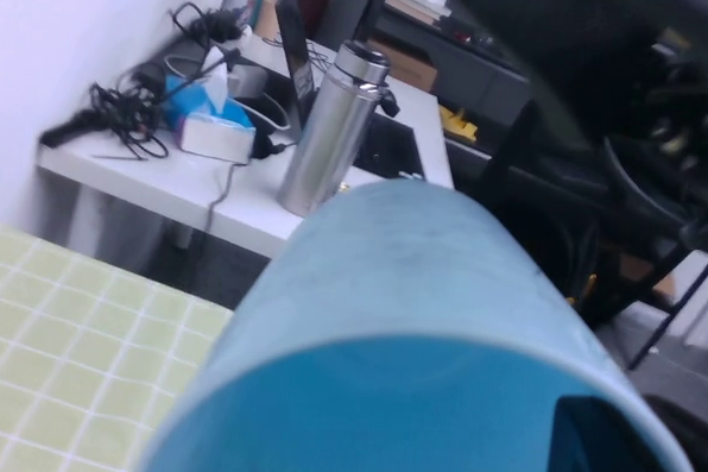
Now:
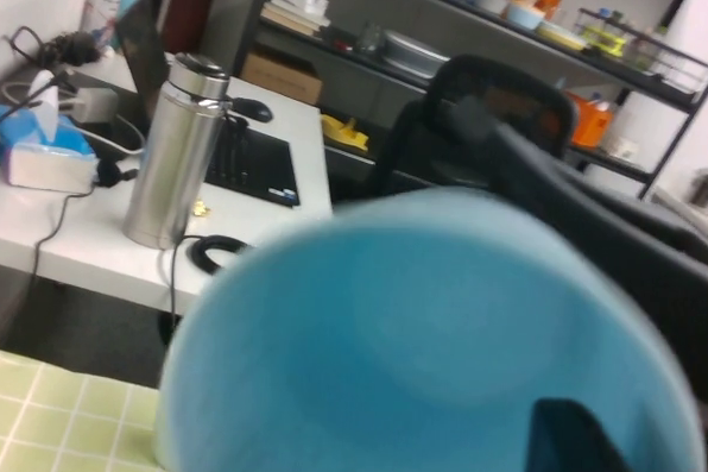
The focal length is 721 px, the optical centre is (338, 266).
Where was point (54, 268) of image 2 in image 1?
[225, 228]
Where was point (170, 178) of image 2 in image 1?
[326, 155]
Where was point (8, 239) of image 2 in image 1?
[187, 199]
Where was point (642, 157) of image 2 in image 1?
out of view
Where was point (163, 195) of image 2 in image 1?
[318, 170]
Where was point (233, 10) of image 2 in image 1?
out of view
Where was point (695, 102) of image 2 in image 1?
out of view
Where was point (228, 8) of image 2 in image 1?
out of view
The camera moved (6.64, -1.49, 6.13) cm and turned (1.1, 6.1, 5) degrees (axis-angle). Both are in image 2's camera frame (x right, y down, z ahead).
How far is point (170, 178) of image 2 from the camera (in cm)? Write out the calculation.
In image 1: (326, 155)
Lens distortion: small
Without the rotation = (326, 155) rotated by (-1.1, -6.1, -5) degrees = (240, 173)
Disparity in x = 240 - 170 = 70 px
Pixels from centre = 240 - 338 = -98 px
Depth = (focal length * move right - pixels from centre * move ahead) / disparity = (721 * 6.64 - (-98) * 6.13) / 70 = (4787.44 - (-600.74)) / 70 = 5388.18 / 70 = 77.0 cm
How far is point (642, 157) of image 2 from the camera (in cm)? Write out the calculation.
In image 1: out of view, so can't triangulate
Depth: about 273.1 cm
